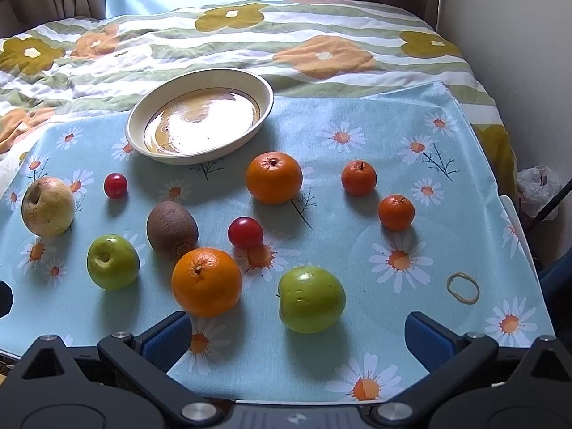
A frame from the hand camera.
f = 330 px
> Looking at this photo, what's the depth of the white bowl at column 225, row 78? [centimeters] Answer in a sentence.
The white bowl at column 225, row 78 appears at a camera distance of 44.9 centimeters.
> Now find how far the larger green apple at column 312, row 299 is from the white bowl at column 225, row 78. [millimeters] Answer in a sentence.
Going straight from the white bowl at column 225, row 78 to the larger green apple at column 312, row 299 covers 367 millimeters.
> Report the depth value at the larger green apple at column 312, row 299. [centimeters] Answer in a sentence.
Relative to the camera, the larger green apple at column 312, row 299 sits at a depth of 24.2 centimeters.
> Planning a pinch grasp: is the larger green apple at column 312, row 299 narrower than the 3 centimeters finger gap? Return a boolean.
false
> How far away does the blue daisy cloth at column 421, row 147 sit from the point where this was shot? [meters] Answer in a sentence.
The estimated depth of the blue daisy cloth at column 421, row 147 from the camera is 0.395 meters.
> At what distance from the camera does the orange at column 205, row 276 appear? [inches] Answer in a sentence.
The camera is separated from the orange at column 205, row 276 by 10.0 inches.
